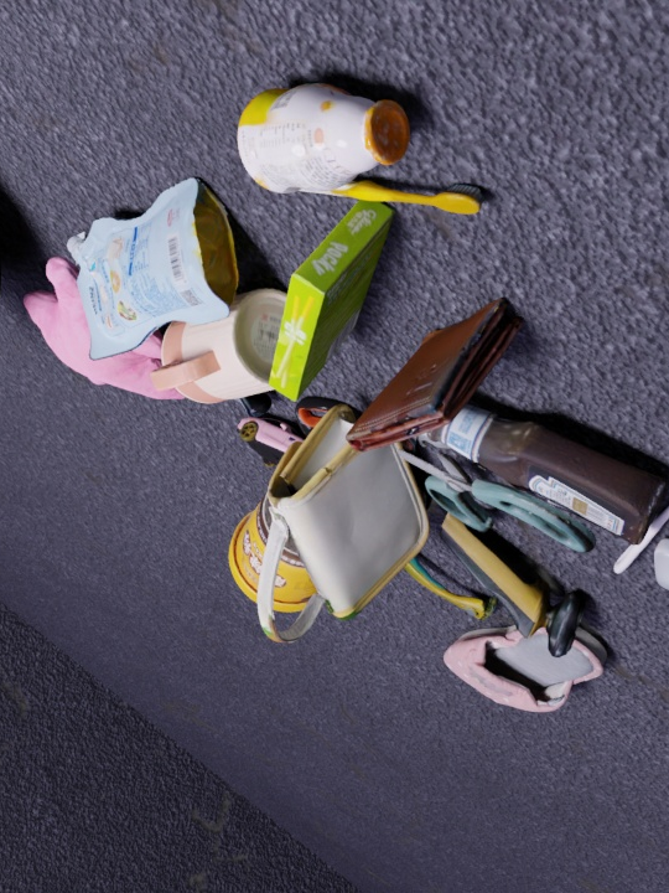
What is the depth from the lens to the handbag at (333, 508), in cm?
94.4
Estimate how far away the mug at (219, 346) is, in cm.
91.0
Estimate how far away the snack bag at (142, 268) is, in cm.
90.2
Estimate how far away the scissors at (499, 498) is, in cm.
91.2
